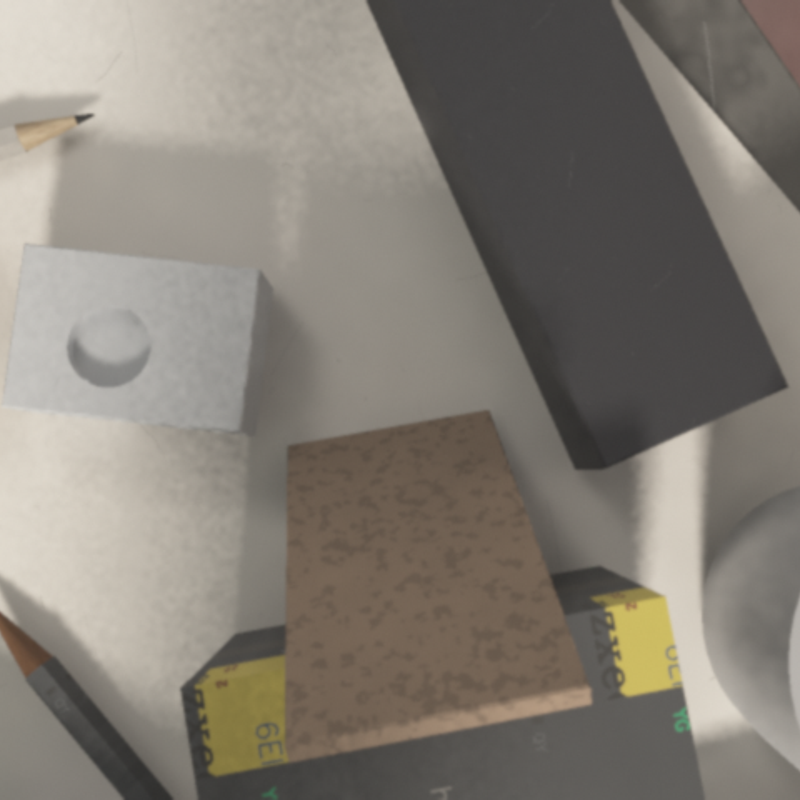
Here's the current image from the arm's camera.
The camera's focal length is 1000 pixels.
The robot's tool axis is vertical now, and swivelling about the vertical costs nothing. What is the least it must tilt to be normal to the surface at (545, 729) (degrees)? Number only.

0

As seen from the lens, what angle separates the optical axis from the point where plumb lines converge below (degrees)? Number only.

4

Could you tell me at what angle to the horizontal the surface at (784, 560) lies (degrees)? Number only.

89

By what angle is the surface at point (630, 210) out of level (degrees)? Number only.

0

